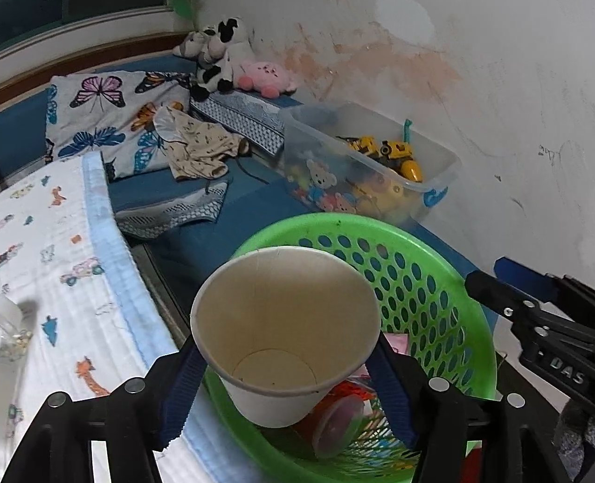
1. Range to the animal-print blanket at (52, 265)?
0.21 m
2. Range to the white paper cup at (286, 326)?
0.15 m
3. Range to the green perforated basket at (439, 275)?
0.29 m
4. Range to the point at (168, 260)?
0.62 m
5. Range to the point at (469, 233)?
0.75 m
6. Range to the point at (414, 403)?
0.07 m
